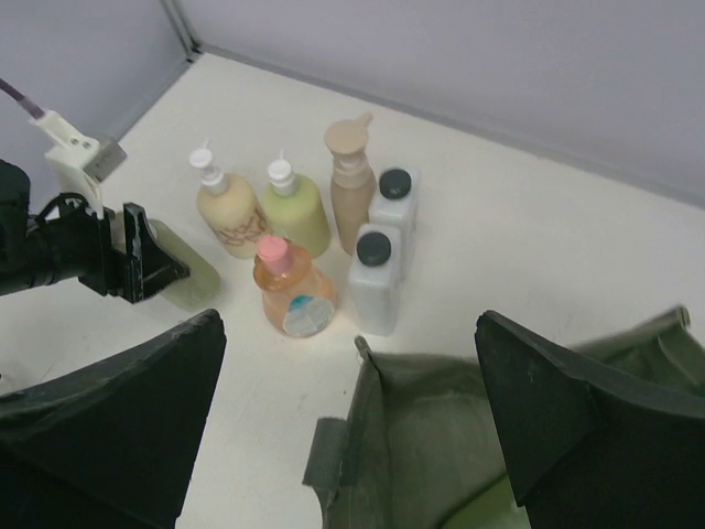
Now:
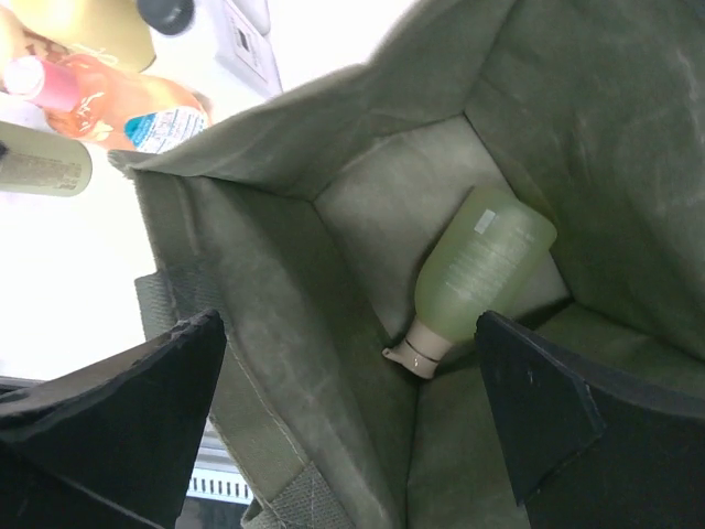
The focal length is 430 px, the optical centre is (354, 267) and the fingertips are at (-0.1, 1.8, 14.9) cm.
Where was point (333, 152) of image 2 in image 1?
[426, 386]
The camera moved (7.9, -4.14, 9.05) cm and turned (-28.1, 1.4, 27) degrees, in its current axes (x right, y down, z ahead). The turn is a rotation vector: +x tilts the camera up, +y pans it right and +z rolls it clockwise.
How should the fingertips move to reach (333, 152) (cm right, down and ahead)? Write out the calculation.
In image 1: (426, 386)
Lens distortion: small
Corrected for the turn = (426, 386) rotated by (28.1, -1.4, -27) degrees = (412, 135)
Shift in x = 412 - 333 = 79 px
Pixels from centre = 412 - 354 = 58 px
Depth = (focal length * move right - pixels from centre * move ahead) / shift = (430 * 7.9 - 58 * 9.05) / 79 = (3397 - 524.9) / 79 = 2872.1 / 79 = 36.4 cm
Right of the camera = (x - centre x) * depth / focal length = (333 - 354) * 36.4 / 430 = -1.8 cm
Down from the camera = (y - centre y) * depth / focal length = (152 - 267) * 36.4 / 430 = -9.7 cm
Offset = (right, down, depth) - fingertips = (-1.8, -9.7, 36.4) - (-0.1, 1.8, 14.9) = (-1.7, -11.5, 21.5) cm
If I closed now, would that point be between the fingertips? no
